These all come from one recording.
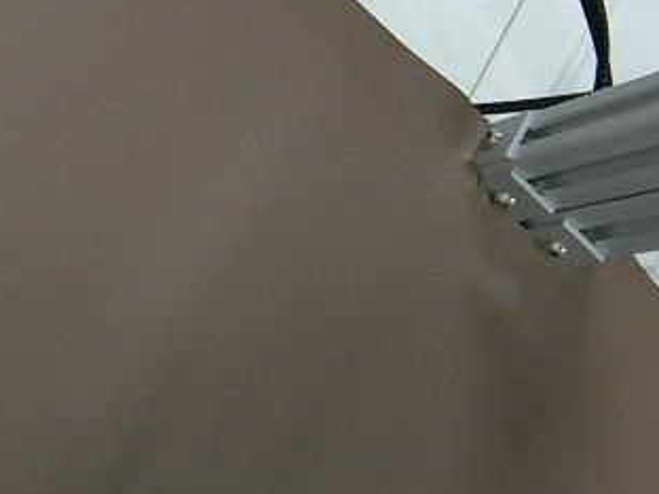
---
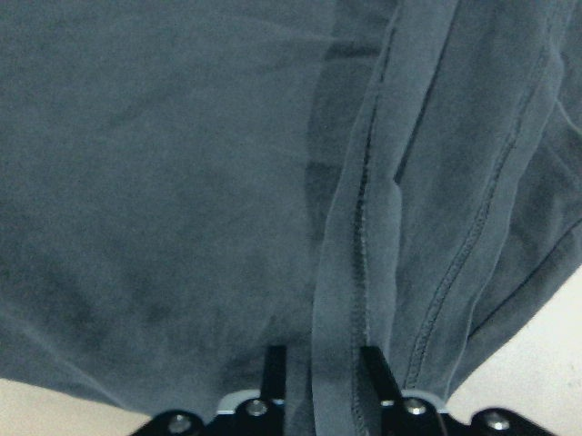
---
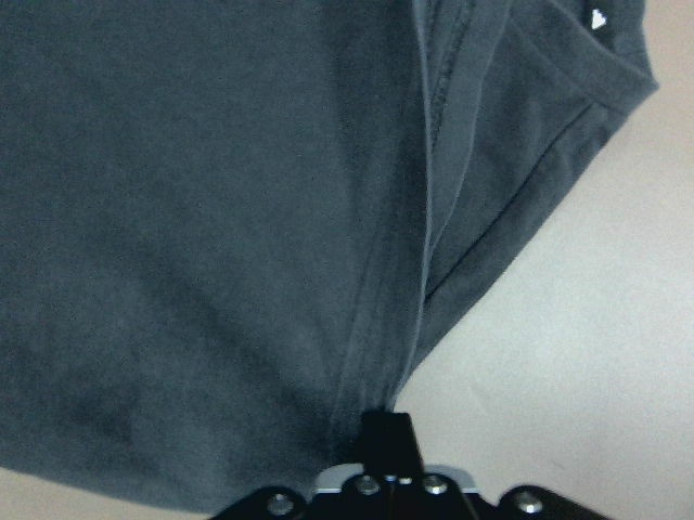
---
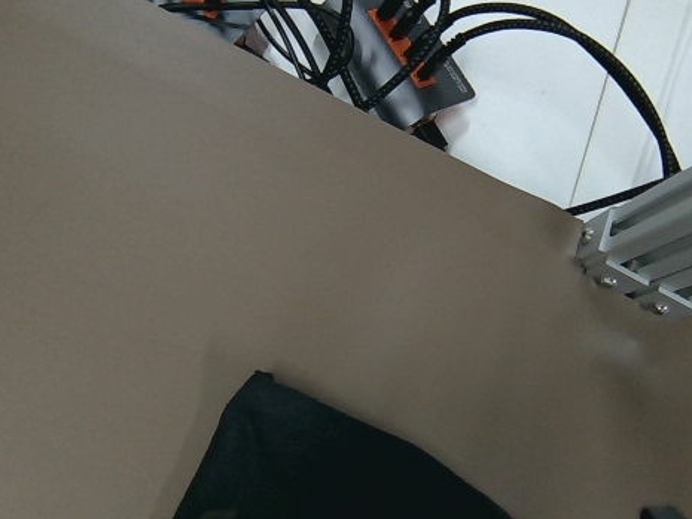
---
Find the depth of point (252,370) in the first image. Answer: 35.5 centimetres.
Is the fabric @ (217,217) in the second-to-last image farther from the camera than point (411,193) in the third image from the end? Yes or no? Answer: No.
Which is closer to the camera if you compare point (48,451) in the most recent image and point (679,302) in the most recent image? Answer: Point (48,451) in the most recent image.
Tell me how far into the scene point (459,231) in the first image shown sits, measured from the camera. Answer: 41.0 centimetres.
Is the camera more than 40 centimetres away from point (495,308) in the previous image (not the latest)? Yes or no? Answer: No.
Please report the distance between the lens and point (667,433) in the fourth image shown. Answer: 34.1 centimetres.
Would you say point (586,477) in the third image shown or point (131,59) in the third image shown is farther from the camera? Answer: Point (586,477) in the third image shown.
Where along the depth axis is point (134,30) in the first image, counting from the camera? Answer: 34.6 centimetres.
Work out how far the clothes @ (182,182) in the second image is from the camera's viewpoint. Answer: 17.7 centimetres.
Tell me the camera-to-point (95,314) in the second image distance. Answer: 16.6 centimetres.
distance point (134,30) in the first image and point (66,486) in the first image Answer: 15.9 centimetres.
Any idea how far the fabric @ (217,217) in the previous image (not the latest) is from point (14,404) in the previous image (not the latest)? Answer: 8.5 centimetres.
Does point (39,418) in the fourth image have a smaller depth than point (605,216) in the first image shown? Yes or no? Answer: Yes.
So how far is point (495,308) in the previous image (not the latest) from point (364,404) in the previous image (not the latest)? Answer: 6.3 centimetres.
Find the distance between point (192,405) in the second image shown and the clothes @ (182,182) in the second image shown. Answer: 9.1 centimetres.
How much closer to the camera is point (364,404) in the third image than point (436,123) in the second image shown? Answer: 3.4 centimetres.
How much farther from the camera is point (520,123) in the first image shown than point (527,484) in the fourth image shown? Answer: 8.5 centimetres.
